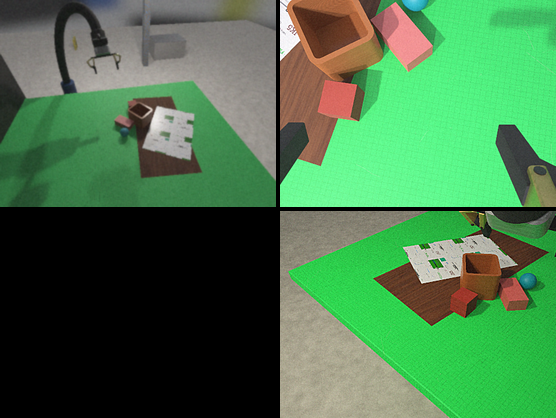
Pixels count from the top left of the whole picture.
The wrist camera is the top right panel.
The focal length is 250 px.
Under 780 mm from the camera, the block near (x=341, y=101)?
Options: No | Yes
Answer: Yes
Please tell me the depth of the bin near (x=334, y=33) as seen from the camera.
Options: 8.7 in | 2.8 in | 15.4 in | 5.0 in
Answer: 15.4 in
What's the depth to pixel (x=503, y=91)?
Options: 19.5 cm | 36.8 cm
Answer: 36.8 cm
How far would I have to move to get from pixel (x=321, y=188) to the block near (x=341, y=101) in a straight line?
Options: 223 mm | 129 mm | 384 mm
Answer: 129 mm
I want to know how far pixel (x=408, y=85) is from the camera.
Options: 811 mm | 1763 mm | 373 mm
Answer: 373 mm
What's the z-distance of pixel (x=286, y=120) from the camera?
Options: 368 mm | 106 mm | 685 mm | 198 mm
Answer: 368 mm
